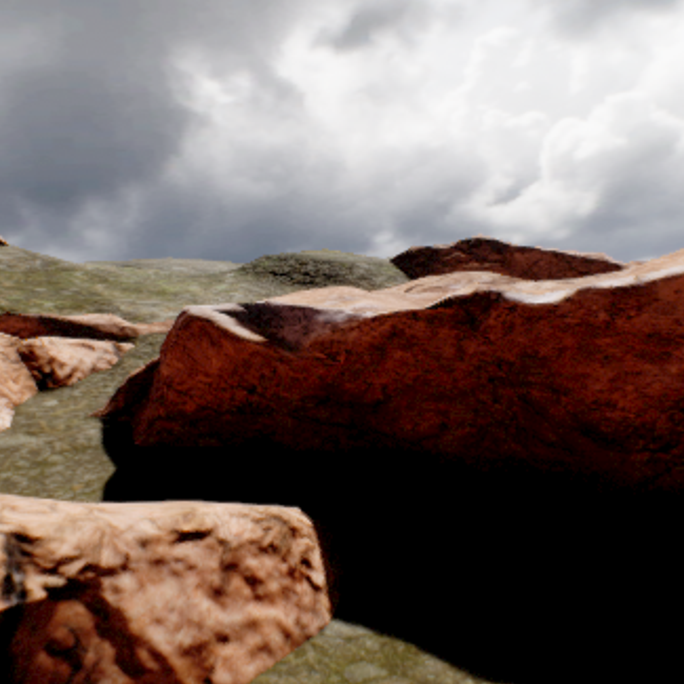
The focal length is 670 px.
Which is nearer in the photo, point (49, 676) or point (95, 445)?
point (49, 676)

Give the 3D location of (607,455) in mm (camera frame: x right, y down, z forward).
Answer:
(8580, 3642, 22319)

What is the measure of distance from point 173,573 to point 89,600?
74.7 inches

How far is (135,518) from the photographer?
15.6 metres

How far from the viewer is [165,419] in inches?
1038

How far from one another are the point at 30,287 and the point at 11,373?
2683cm

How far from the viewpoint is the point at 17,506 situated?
1540cm

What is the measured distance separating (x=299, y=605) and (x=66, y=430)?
16106mm

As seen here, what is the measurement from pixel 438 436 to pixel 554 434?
3889 millimetres

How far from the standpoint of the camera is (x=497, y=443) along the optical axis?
23.9 metres

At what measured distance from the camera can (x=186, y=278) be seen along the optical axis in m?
68.5

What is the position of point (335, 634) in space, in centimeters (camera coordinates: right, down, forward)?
(-15, 662, 1568)

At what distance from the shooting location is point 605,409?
21155 mm

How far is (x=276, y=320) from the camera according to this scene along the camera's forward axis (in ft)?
81.6

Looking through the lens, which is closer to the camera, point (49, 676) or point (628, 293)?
point (49, 676)

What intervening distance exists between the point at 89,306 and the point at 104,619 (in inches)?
1601

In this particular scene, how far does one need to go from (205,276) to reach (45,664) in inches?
2380

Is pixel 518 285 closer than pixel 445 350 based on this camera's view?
No

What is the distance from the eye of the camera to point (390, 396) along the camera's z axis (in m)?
23.7

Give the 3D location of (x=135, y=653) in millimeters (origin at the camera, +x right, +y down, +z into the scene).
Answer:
(-4058, 6094, 13452)

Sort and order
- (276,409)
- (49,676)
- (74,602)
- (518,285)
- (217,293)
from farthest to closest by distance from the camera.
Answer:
(217,293) → (518,285) → (276,409) → (74,602) → (49,676)

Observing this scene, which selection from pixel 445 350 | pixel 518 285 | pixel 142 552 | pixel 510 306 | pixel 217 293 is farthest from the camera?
pixel 217 293

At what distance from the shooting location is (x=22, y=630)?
41.9 feet
